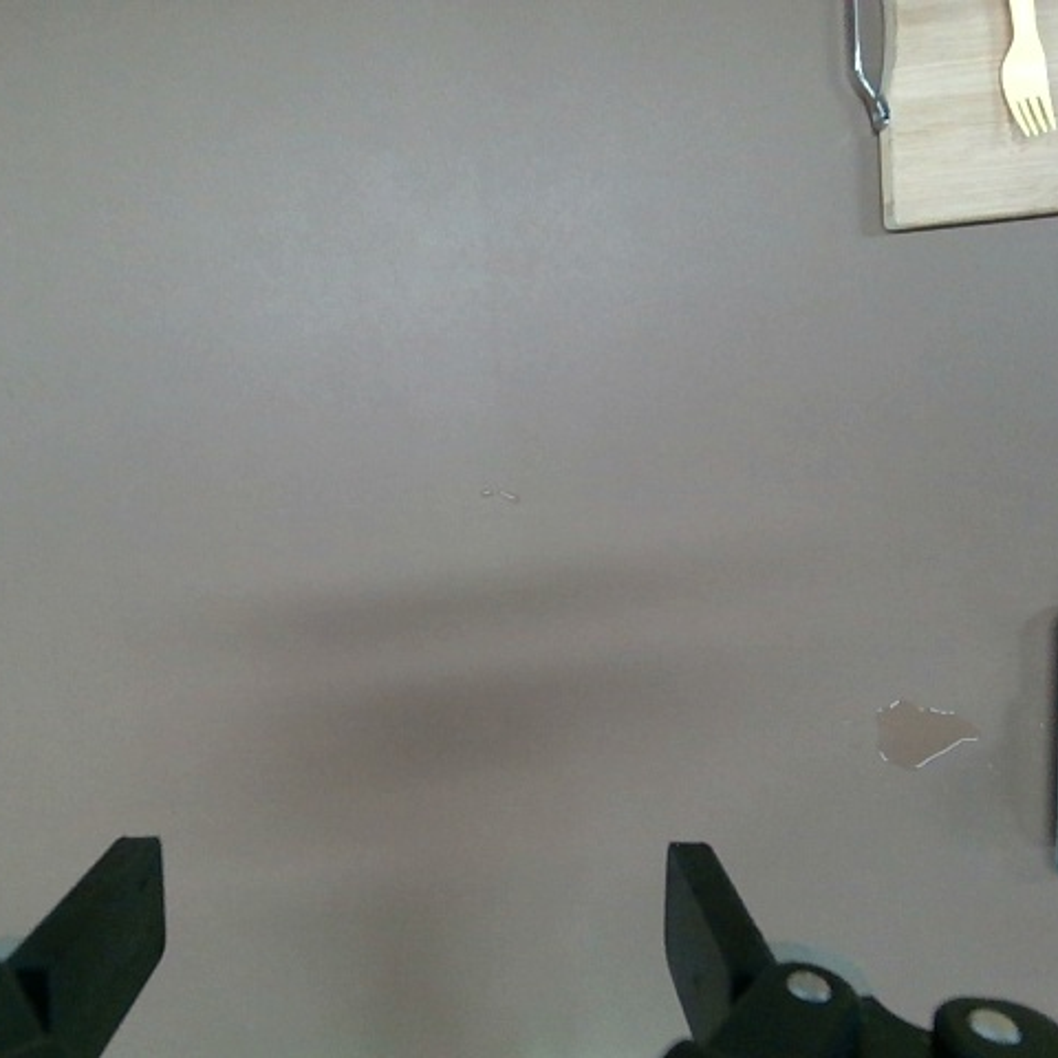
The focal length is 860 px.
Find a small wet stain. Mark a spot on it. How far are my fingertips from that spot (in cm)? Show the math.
Where the fingertips would meet: pixel (418, 861), depth ≈ 16.4 cm
Small wet stain: pixel (913, 737), depth ≈ 59.2 cm
Ahead = object depth - fingertip depth = 59.2 - 16.4 = 42.8 cm
Right of the fingertips ≈ 31.9 cm
Down from the fingertips ≈ 7.6 cm
Straight-line distance = √(ahead² + right² + down²) = √(42.8² + 31.9² + 7.6²) = 53.9 cm
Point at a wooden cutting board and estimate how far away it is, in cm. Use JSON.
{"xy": [957, 159], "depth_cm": 52.5}
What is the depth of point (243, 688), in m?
0.59
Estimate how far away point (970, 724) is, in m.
0.59
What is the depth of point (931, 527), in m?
0.57
